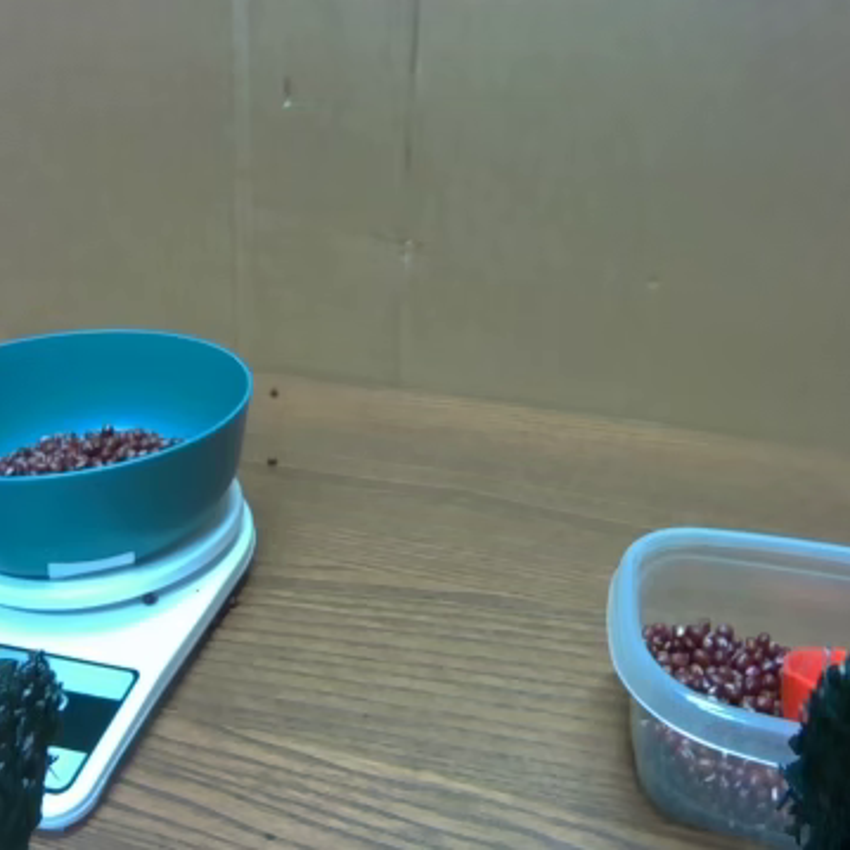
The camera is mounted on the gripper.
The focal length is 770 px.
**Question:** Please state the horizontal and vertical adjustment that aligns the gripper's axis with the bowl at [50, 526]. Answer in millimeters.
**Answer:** left: 156, down: 96

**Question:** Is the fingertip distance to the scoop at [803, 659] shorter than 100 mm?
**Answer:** No.

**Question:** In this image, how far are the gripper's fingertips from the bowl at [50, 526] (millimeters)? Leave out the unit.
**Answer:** 263

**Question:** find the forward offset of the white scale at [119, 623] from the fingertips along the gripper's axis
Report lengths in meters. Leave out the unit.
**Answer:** 0.196

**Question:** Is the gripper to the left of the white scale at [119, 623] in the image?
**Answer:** No.

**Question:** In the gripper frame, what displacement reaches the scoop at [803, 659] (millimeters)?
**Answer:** right: 144, down: 141, forward: 165

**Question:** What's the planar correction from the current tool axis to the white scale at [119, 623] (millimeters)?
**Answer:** left: 140, down: 150

